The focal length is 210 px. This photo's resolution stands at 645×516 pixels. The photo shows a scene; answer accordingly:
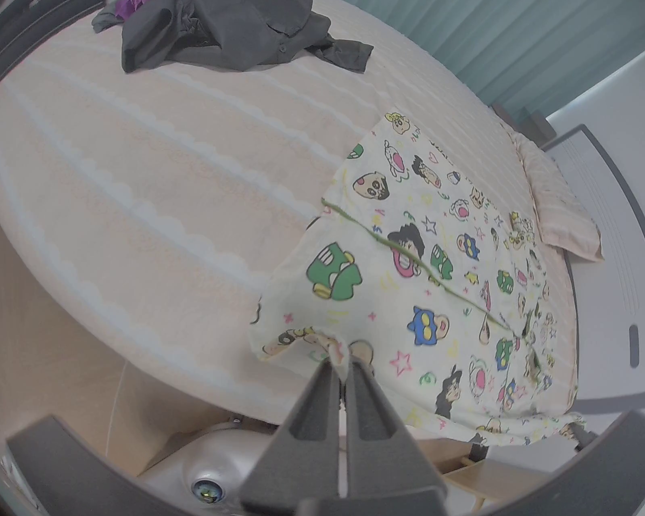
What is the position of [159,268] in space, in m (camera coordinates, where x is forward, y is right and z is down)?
(0.132, -0.119, 0.008)

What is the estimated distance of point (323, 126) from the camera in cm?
22.9

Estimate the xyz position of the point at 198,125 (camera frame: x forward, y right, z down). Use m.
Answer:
(0.173, -0.128, -0.132)

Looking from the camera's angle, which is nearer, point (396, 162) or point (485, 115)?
point (396, 162)

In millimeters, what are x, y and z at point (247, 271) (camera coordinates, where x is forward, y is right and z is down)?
(155, -57, 10)

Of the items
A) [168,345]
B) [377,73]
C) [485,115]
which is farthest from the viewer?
[485,115]

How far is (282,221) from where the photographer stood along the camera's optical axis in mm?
177

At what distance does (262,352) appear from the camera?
0.141 m

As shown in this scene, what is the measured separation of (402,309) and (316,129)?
22.3 cm

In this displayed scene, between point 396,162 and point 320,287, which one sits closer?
point 320,287

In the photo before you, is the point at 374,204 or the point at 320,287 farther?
the point at 374,204

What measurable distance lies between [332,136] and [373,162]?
59 millimetres

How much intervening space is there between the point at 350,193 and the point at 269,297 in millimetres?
129

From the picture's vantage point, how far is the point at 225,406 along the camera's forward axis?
128mm

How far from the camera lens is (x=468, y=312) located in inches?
8.62

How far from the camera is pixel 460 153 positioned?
0.357 meters

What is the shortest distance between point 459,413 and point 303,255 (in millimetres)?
252

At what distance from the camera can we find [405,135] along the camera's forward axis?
0.287 m

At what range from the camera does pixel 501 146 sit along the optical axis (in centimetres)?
56.6

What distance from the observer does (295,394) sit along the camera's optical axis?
143 mm

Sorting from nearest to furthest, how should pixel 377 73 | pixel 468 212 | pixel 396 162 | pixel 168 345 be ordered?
1. pixel 168 345
2. pixel 396 162
3. pixel 468 212
4. pixel 377 73

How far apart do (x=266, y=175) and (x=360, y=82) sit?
0.289 metres

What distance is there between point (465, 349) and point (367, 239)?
0.177m
